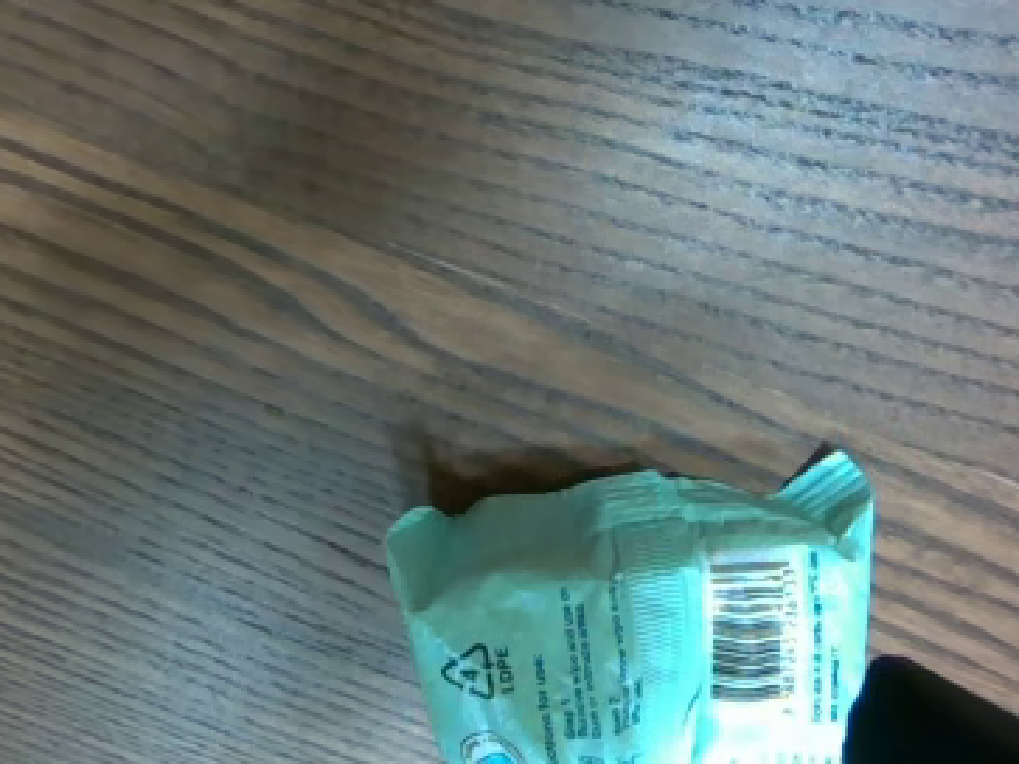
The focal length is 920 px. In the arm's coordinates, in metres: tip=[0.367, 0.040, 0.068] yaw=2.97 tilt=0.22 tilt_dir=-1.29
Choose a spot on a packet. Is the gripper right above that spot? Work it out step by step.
Packet: at (633, 605)
Spot straight below the gripper: (427, 456)
Gap right in the image ~ 0.036 m
Gap up in the image ~ -0.019 m
Image right, in the arm's axes = (cos(yaw), sin(yaw)) = (cos(2.97), sin(2.97)) = (-0.985, 0.171)
Image up, in the arm's axes = (-sin(yaw), cos(yaw)) = (-0.171, -0.985)
Move = gap right * image right + gap up * image up = 0.036 * (-0.985, 0.171) + (-0.019) * (-0.171, -0.985) = (-0.032, 0.025) m
New position = tip + move = (0.367, 0.040) + (-0.032, 0.025) = (0.335, 0.065) m
Length of the move = sqrt((-0.032)**2 + 0.025**2) = 0.041 m
Lined up (within 0.02 m)? 0.041 >= 0.02, so no
